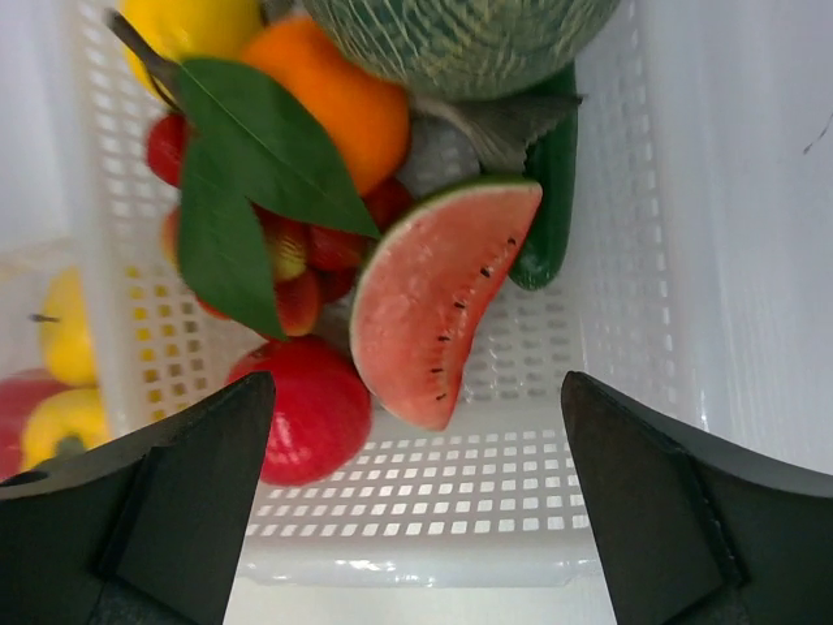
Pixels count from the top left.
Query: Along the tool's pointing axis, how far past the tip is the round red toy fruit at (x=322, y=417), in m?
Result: 0.042 meters
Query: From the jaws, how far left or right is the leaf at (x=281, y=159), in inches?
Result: 2.0 inches left
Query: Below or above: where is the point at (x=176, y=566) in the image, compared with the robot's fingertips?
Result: below
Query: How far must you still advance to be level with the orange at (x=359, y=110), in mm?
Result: 106 millimeters
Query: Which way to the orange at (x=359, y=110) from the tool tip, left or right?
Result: left
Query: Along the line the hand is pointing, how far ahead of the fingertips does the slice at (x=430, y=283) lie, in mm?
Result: 87 millimeters
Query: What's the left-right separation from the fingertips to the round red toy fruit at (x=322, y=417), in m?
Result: 0.046 meters left
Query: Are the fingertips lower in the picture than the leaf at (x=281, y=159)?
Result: yes
